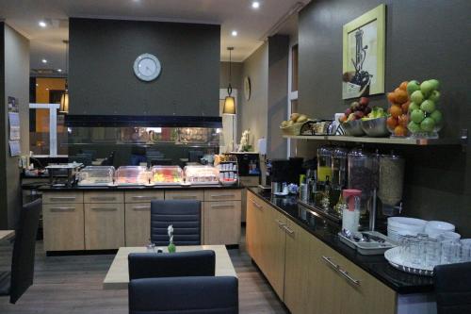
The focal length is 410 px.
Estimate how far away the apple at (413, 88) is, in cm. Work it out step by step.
Edges: (410, 80), (410, 94)
Actual size ≈ 7.8 cm
Size in the image = 94 - 80 = 14 px
Distance from the camera = focal length × actual size / size in the image = 410 × 7.8 / 14 = 228.4 cm
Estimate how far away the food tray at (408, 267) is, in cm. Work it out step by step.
Edges: (388, 249), (430, 275)
Actual size ≈ 23.9 cm
Size in the image = √((430 - 388)² + (275 - 249)²) = 49 px
Distance from the camera = focal length × actual size / size in the image = 410 × 23.9 / 49 = 200.0 cm
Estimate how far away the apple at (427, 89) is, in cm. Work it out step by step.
Edges: (432, 83), (422, 93)
Actual size ≈ 7.4 cm
Size in the image = √((432 - 422)² + (93 - 83)²) = 14 px
Distance from the camera = focal length × actual size / size in the image = 410 × 7.4 / 14 = 216.7 cm
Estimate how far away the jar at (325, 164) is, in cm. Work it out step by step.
Edges: (324, 146), (324, 181)
Actual size ≈ 30.8 cm
Size in the image = 181 - 146 = 35 px
Distance from the camera = focal length × actual size / size in the image = 410 × 30.8 / 35 = 360.8 cm
